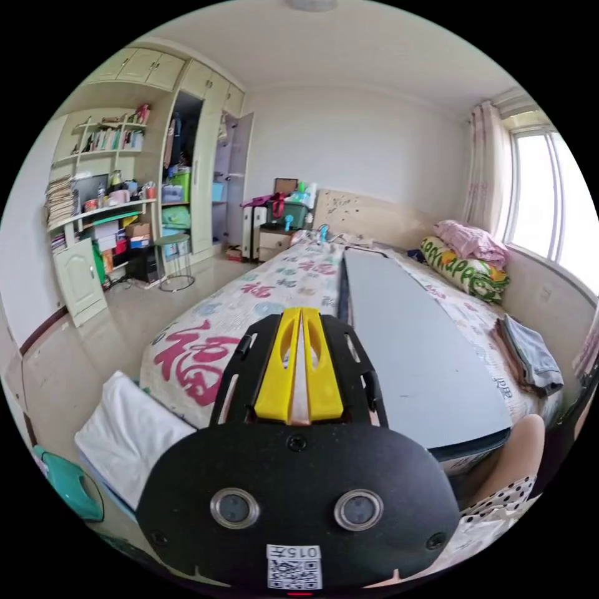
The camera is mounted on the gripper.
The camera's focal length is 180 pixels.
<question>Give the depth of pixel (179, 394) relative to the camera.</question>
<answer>approximately 0.3 metres</answer>
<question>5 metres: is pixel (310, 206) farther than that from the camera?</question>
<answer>no</answer>
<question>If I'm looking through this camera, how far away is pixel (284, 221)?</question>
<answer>approximately 2.4 metres</answer>
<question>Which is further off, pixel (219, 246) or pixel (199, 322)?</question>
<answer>pixel (219, 246)</answer>
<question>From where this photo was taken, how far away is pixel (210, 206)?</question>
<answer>approximately 2.5 metres</answer>
